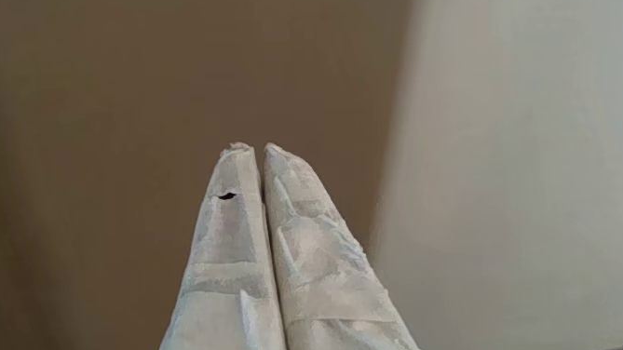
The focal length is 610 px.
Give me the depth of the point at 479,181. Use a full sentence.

The point at 479,181 has a depth from the camera of 643 mm.

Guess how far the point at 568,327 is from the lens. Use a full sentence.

From the viewpoint of this photo, the point at 568,327 is 779 mm away.

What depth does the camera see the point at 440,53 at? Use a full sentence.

The point at 440,53 is at a depth of 540 mm.

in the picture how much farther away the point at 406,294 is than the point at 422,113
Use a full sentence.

The distance from the camera to the point at 406,294 minus the distance to the point at 422,113 comes out to 167 mm.

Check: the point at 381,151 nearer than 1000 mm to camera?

Yes

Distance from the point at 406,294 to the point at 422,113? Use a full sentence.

The straight-line distance between the point at 422,113 and the point at 406,294 is 258 mm.

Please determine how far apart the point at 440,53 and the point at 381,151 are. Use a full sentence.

In the real scene, the point at 440,53 and the point at 381,151 are separated by 100 mm, point to point.

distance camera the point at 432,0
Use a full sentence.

The point at 432,0 is at a depth of 508 mm.

